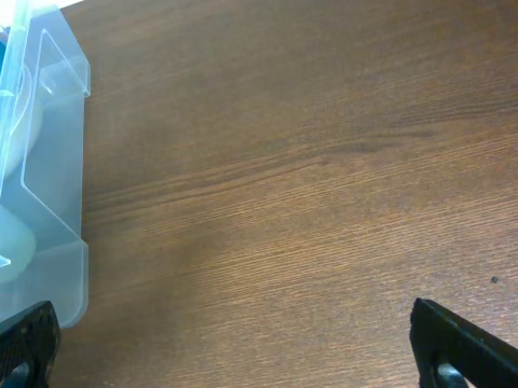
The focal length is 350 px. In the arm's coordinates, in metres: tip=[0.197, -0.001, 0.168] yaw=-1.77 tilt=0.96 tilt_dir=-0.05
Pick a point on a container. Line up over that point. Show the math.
Container: at (28, 199)
Going straight down, the gripper lands at: (280, 365)
Error right in the image ≈ -0.171 m
Error up in the image ≈ 0.106 m
Image right, in the arm's axes = (cos(yaw), sin(yaw)) = (cos(-1.77), sin(-1.77)) = (-0.198, -0.980)
Image up, in the arm's axes = (-sin(yaw), cos(yaw)) = (0.980, -0.198)
Move = error right × image right + error up × image up = -0.171 × (-0.198, -0.980) + 0.106 × (0.980, -0.198) = (0.138, 0.147) m
New position = tip + move = (0.197, -0.001) + (0.138, 0.147) = (0.335, 0.146) m
Distance to move = √(0.138² + 0.147²) = 0.202 m
Lined up before moving (within 0.02 m)? 0.202 ≥ 0.02, so no
